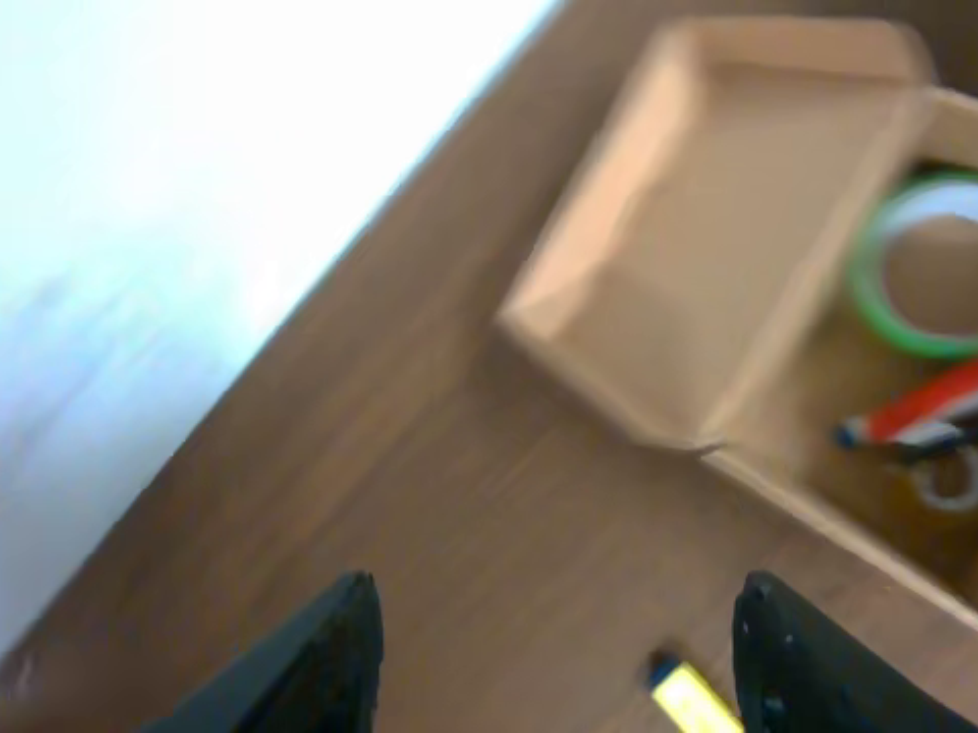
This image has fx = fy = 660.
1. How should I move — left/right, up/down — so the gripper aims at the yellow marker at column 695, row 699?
right: 8 cm and down: 27 cm
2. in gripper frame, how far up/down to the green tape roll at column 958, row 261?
down: 4 cm
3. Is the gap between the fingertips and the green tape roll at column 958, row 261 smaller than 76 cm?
yep
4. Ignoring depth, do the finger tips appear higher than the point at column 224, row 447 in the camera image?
nope
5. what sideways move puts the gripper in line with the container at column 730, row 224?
right: 8 cm
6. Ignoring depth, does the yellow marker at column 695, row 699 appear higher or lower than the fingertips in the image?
lower
